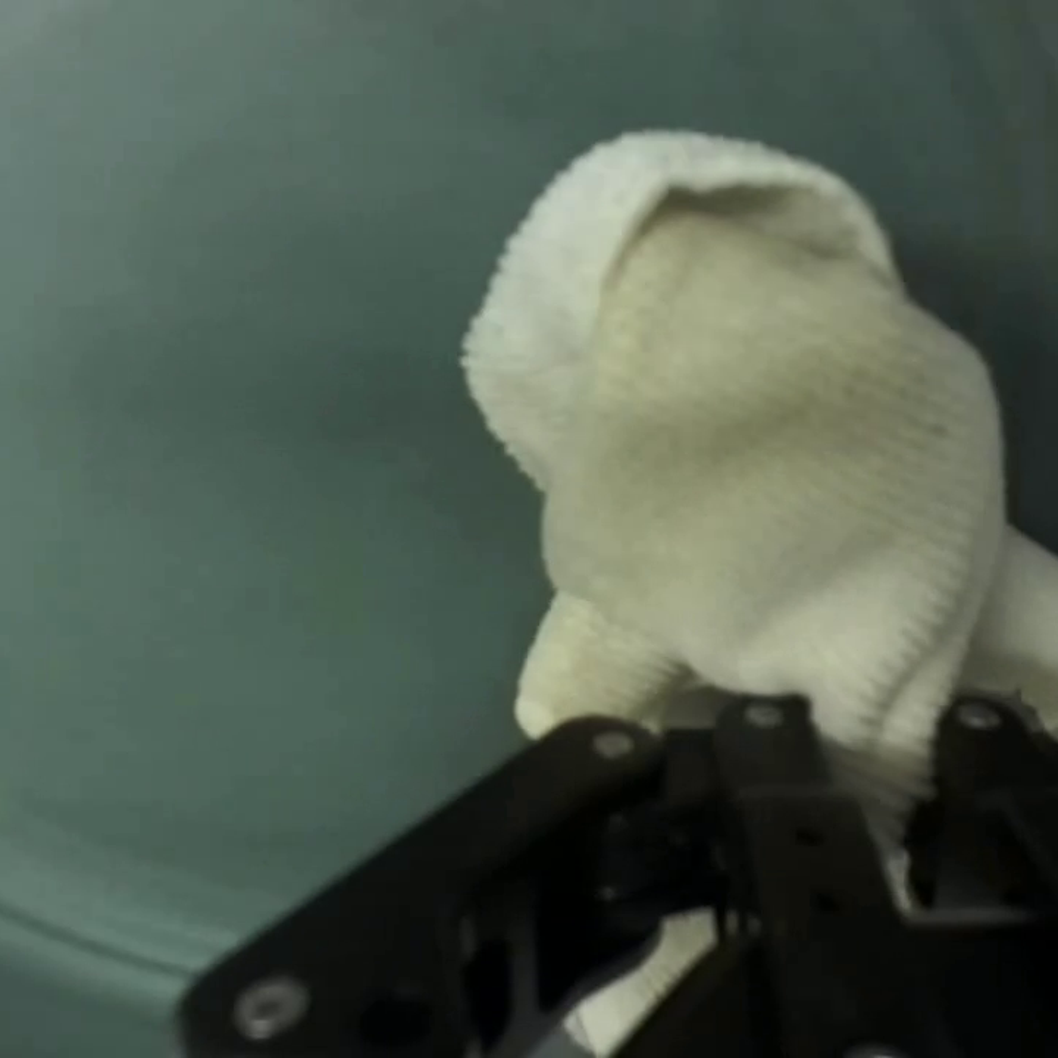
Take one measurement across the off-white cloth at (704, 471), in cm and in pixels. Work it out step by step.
Actual size ≈ 8.7 cm
Endpoints: (531, 210), (918, 793)
Size in pixels = √((918 - 531)² + (793 - 210)²) = 700 px
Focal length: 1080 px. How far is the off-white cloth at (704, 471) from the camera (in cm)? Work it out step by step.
Distance from the camera = focal length · actual size / size in pixels = 1080 · 8.7 / 700 = 13.4 cm
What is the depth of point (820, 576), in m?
0.13
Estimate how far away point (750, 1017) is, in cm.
8.5
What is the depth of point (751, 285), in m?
0.13
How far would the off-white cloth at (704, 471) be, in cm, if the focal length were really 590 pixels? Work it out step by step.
Distance from the camera = focal length · actual size / size in pixels = 590 · 8.7 / 700 = 7.3 cm
